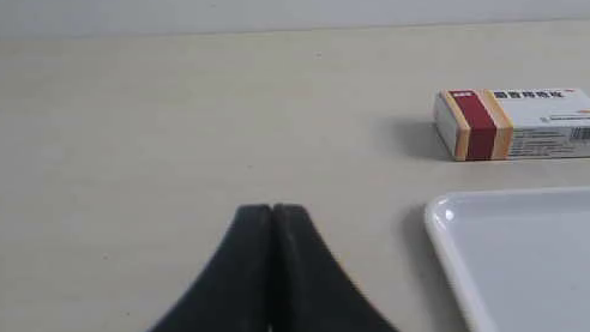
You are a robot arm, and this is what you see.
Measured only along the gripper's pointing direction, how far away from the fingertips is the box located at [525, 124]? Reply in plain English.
Estimated 32.8cm.
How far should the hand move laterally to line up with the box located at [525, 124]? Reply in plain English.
Just about 19.9cm right.
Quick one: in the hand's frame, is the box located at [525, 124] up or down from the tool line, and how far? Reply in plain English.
Move 11.7cm down.
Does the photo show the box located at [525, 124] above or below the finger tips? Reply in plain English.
In the photo, the box located at [525, 124] is above the finger tips.
